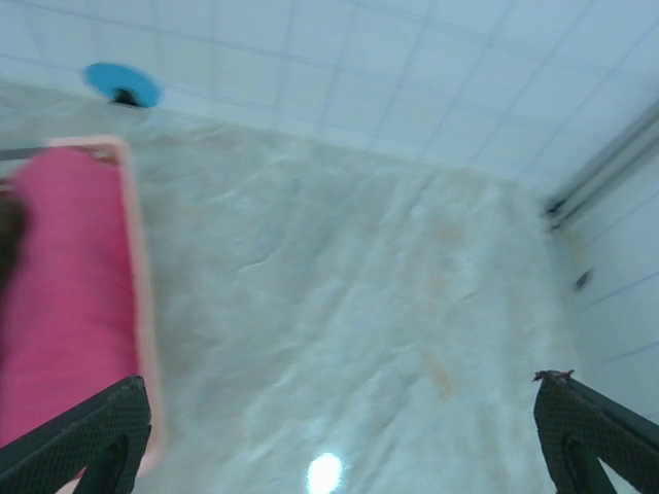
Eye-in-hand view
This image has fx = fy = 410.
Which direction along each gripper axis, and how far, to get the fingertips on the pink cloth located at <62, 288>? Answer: left by 19.5 cm, down by 7.7 cm, forward by 17.2 cm
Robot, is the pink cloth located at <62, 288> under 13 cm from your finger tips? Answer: no
